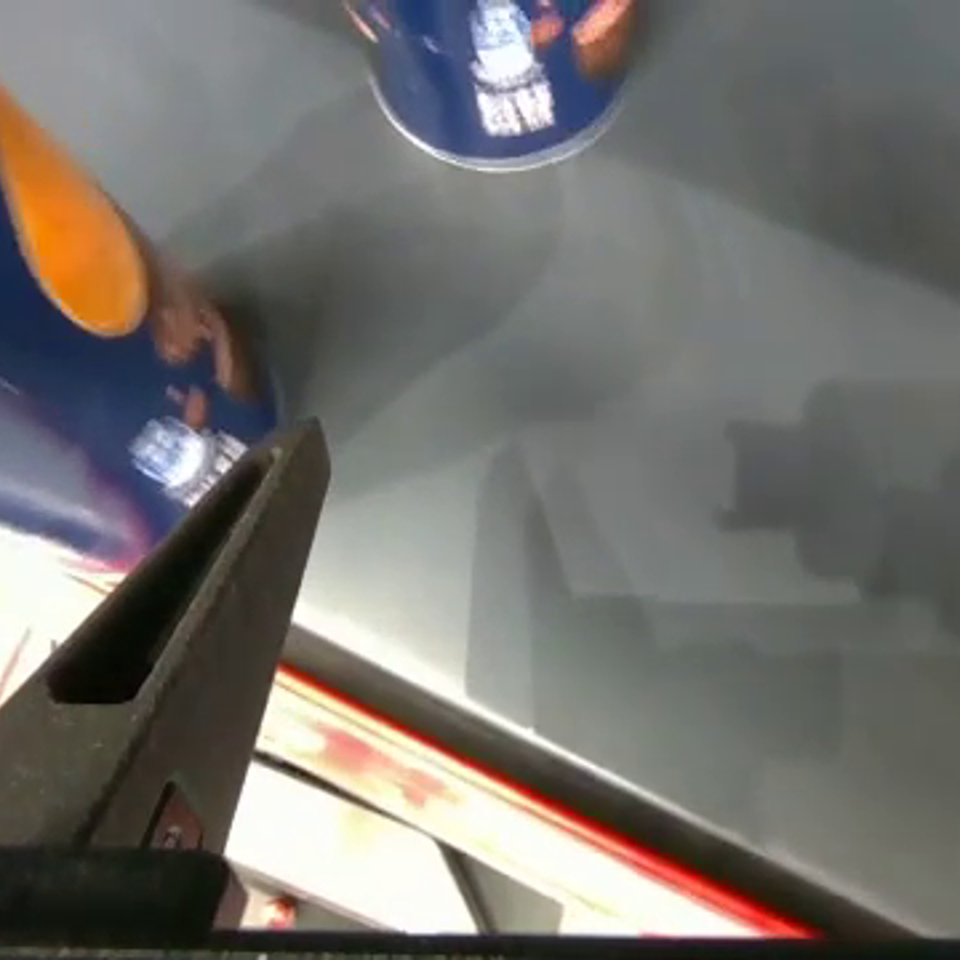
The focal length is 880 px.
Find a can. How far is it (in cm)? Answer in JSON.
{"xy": [497, 70], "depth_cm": 18.2}
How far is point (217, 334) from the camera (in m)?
0.16
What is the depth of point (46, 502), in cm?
13.2
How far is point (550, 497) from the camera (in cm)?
19.5
